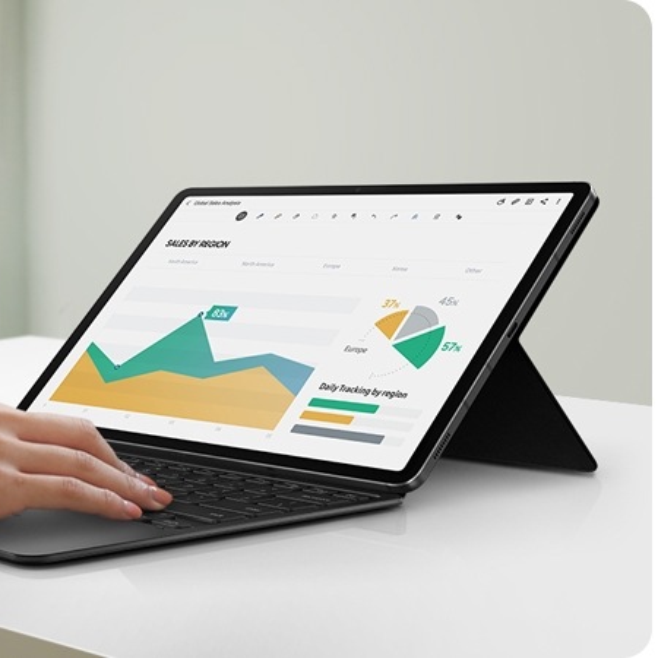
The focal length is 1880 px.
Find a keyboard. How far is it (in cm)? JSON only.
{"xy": [230, 494], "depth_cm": 95.3}
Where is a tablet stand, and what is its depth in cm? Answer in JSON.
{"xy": [519, 421], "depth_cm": 104.9}
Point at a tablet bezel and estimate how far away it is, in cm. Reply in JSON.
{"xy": [465, 379], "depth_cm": 97.6}
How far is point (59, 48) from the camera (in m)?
1.865
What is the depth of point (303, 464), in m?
0.999
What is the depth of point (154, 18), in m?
1.800
